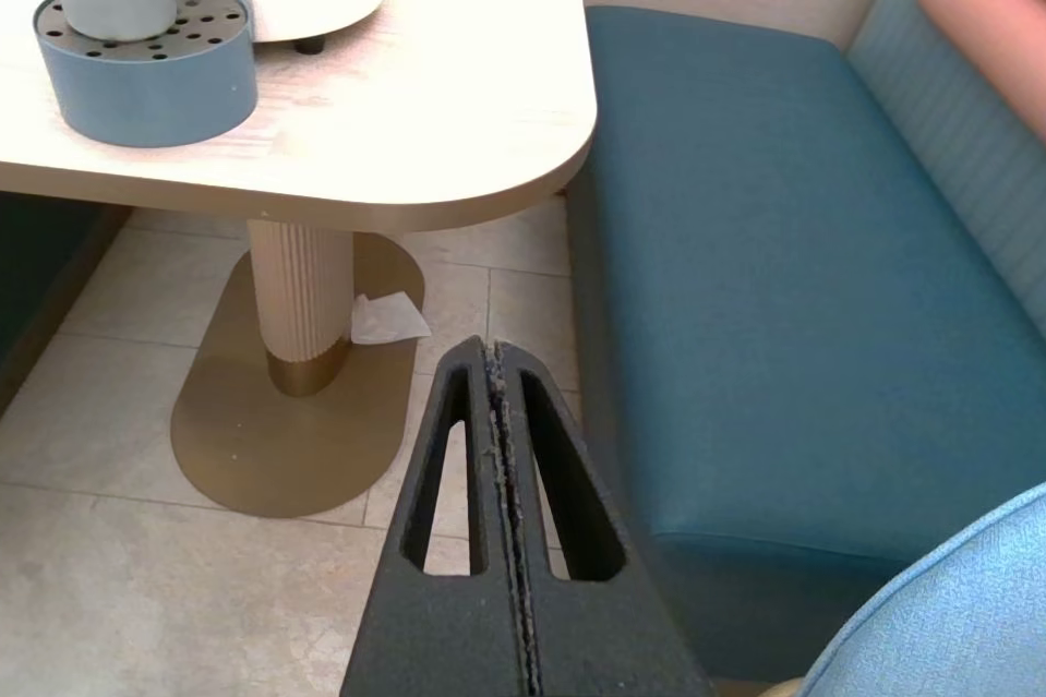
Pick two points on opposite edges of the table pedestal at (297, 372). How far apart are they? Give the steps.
Physical size ≈ 38.1 cm
Edges: (197, 355), (409, 391)
Apparent size = √((409 - 197)² + (391 - 355)²) = 215 px
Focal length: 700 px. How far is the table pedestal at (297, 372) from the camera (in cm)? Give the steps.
Distance from the camera = focal length · physical size / apparent size = 700 · 38.1 / 215 = 124.0 cm
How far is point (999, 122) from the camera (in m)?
0.895
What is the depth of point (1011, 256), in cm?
86.5
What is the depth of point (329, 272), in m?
1.032
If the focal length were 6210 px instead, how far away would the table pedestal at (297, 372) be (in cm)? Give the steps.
Distance from the camera = focal length · physical size / apparent size = 6210 · 38.1 / 215 = 1100.5 cm
